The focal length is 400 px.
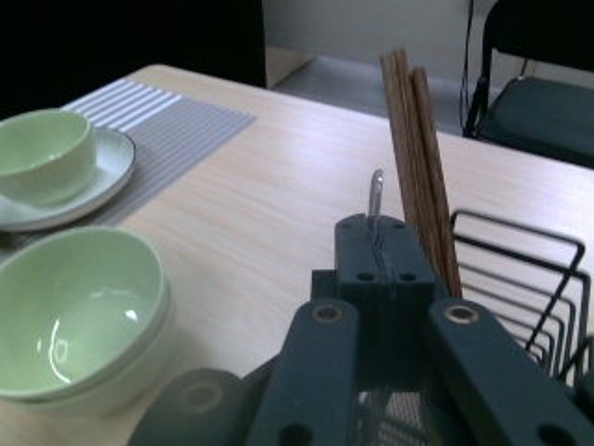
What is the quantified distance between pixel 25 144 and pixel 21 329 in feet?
0.925

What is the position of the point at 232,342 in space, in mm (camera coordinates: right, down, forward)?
(-51, 96, 329)

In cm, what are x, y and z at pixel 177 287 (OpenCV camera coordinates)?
(-10.8, 5.8, 37.6)

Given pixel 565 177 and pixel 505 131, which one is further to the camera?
pixel 505 131

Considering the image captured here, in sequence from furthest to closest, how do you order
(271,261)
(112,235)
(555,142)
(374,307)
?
(555,142)
(271,261)
(112,235)
(374,307)

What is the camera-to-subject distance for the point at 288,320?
1.112 feet

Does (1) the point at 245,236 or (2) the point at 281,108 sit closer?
(1) the point at 245,236

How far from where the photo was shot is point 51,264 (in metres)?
0.308

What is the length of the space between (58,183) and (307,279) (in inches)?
11.02

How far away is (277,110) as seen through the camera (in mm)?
602

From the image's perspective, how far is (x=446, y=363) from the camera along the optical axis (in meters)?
0.063

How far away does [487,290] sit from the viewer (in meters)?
0.339

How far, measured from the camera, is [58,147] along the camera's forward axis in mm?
503

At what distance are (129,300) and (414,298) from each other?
0.300m

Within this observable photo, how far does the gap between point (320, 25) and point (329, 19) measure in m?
0.053

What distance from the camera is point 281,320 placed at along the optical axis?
339mm

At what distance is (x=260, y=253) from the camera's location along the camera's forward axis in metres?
0.396
